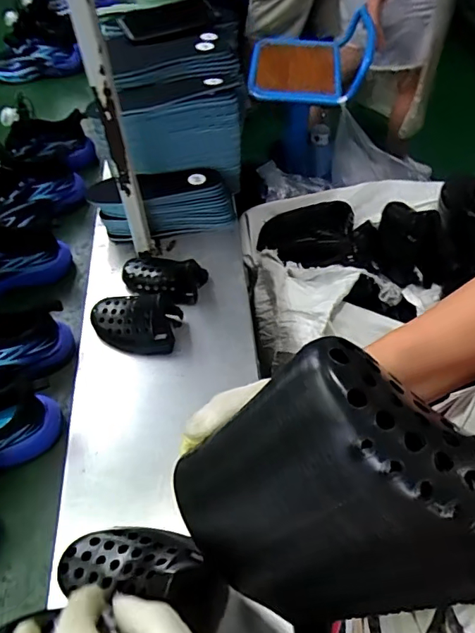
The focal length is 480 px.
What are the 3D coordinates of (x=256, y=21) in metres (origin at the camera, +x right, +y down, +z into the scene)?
(0.082, -1.250, 2.046)

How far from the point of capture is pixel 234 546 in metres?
0.310

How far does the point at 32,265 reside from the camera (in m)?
0.711

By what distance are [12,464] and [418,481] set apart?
0.512 metres

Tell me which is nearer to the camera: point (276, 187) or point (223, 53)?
point (223, 53)

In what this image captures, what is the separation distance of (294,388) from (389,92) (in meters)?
2.054

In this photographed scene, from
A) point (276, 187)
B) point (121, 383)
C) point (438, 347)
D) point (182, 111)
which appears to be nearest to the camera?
point (438, 347)

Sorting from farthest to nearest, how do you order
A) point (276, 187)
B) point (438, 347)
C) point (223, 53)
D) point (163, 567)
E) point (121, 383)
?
1. point (276, 187)
2. point (223, 53)
3. point (121, 383)
4. point (163, 567)
5. point (438, 347)

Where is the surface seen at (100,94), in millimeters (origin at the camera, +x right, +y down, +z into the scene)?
(-151, -244, 531)

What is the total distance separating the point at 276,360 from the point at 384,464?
0.637 metres

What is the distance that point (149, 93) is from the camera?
69.2cm

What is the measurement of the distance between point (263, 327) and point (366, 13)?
3.878ft

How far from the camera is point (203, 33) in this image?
0.766 meters

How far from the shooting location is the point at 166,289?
680 mm

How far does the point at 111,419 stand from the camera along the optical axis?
59.2 centimetres

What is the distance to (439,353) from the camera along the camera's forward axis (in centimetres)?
34.2

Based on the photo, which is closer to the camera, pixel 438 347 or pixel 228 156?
pixel 438 347

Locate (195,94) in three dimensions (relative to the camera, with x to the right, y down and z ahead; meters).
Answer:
(-0.060, -0.318, 0.691)

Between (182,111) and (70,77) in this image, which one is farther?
(70,77)

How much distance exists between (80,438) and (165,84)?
20.43 inches

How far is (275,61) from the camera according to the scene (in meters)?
1.487

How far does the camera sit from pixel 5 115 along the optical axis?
81.3 centimetres

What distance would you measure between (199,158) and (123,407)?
1.346ft
